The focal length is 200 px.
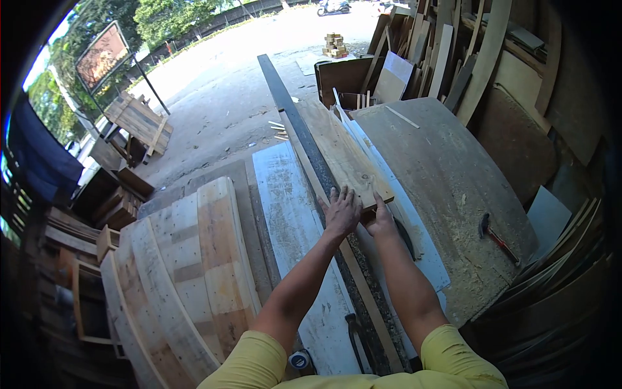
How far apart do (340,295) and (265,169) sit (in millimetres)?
543

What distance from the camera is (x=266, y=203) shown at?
0.711 meters

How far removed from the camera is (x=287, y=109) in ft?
3.094

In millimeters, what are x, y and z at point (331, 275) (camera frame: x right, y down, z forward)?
(60, 230, 566)

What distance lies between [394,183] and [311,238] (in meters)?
0.356

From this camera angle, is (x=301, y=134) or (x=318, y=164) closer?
(x=318, y=164)

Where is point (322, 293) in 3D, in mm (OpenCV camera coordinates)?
(36, 279, 543)

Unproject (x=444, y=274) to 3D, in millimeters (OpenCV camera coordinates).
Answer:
(425, 243, 501)

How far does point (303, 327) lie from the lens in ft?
1.623

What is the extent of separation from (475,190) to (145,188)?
310.4 cm

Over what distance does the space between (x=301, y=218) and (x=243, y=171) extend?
13.08 inches

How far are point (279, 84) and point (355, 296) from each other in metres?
1.222

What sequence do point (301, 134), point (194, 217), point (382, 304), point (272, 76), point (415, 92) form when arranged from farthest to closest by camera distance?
point (415, 92)
point (272, 76)
point (301, 134)
point (194, 217)
point (382, 304)

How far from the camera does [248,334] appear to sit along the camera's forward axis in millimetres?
252

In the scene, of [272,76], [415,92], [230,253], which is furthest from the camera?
[415,92]

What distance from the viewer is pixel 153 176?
2.083 metres

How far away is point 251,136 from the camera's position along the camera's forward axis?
209.2 cm

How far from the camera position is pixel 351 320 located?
476mm

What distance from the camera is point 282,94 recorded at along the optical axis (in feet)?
3.416

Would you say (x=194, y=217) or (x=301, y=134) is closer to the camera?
(x=194, y=217)

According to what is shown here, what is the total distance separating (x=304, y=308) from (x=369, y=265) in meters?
0.263

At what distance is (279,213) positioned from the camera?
0.687 m

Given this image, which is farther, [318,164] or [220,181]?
[318,164]
